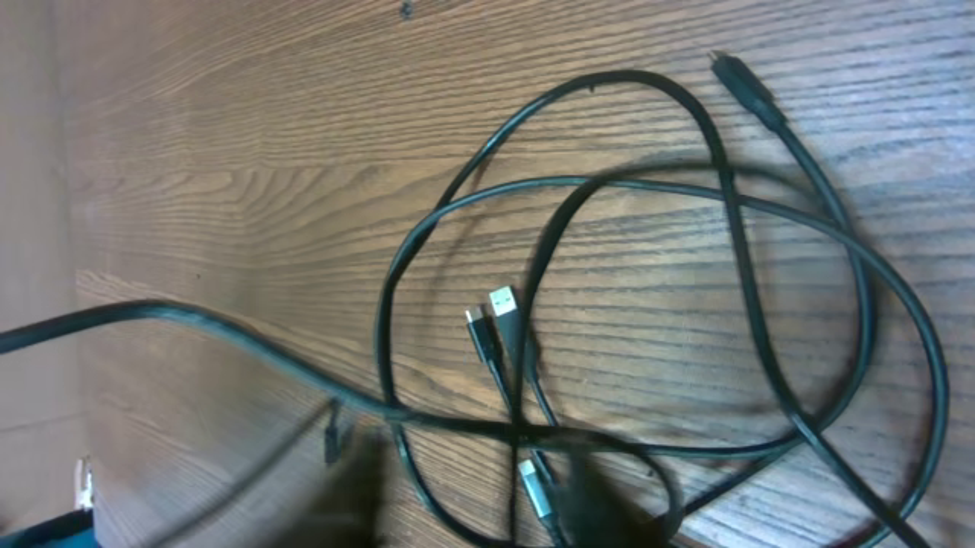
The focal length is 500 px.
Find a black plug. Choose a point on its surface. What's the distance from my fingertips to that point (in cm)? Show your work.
Where the fingertips would meet: pixel (482, 452), depth ~ 9.5 cm
Black plug: pixel (739, 81), depth ~ 18.6 cm
Forward = object depth - fingertip depth = 18.6 - 9.5 = 9.1 cm
Right of the fingertips ~ 9.7 cm
Down from the fingertips ~ -10.7 cm
Distance = sqrt(forward**2 + right**2 + down**2) = sqrt(9.1**2 + 9.7**2 + (-10.7)**2) = 17.1 cm
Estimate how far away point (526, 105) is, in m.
0.244
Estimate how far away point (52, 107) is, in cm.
69.5
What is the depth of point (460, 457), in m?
0.290
